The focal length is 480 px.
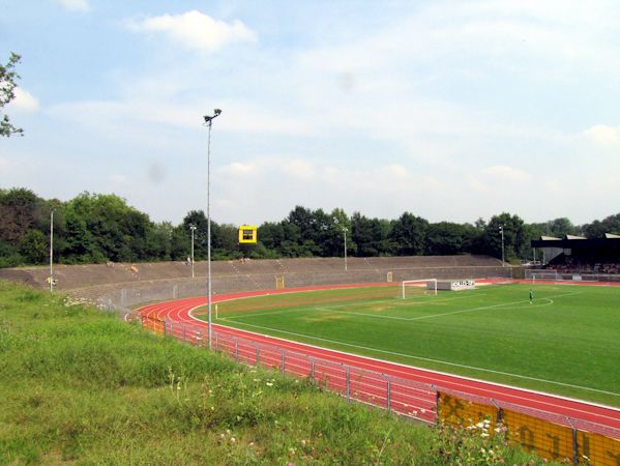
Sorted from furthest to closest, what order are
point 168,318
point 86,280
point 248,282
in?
point 248,282 → point 86,280 → point 168,318

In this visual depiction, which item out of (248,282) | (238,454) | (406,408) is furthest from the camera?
(248,282)

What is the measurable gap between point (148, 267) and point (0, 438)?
61.9 m

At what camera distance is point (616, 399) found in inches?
678

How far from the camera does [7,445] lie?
25.9ft

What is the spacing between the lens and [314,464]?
6831mm

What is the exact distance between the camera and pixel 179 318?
41.0 m

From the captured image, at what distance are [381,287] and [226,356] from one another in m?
53.7

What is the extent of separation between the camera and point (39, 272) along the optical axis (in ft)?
169

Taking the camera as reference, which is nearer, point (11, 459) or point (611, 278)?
point (11, 459)

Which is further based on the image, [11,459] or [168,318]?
[168,318]

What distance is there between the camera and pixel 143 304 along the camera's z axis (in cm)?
5057

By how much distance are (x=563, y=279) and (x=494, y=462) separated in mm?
77409

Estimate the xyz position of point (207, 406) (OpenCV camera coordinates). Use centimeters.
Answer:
(-198, 335, 925)

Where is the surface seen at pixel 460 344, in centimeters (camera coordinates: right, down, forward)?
(854, 634, 2730)

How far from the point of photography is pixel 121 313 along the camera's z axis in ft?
115

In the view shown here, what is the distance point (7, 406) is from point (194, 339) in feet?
57.0

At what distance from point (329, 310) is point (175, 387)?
3312 centimetres

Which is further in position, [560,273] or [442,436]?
[560,273]

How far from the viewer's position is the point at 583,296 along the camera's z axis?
2008 inches

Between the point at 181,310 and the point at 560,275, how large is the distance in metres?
58.1

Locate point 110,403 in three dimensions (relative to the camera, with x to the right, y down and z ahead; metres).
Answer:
(-4.17, 3.56, 10.01)

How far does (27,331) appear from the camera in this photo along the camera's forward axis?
16.3 metres
